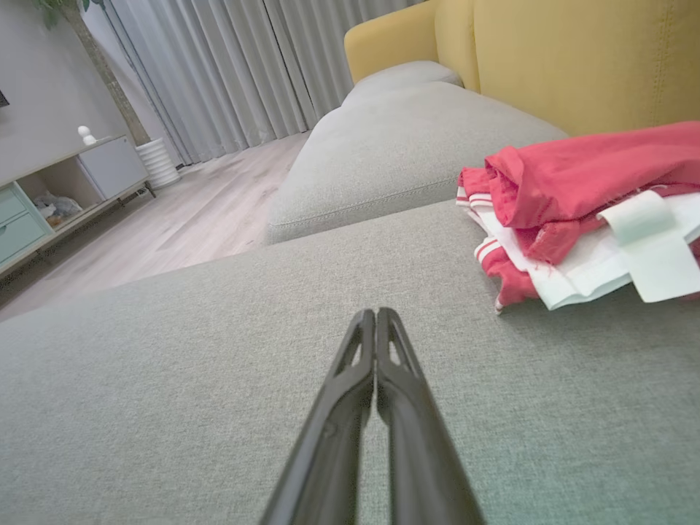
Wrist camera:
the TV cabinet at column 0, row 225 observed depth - 184 cm
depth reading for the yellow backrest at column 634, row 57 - 44 cm
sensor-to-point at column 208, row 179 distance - 296 cm
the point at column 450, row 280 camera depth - 25 cm
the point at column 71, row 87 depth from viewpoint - 284 cm
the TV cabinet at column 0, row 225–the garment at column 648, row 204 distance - 253 cm
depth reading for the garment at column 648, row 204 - 16 cm
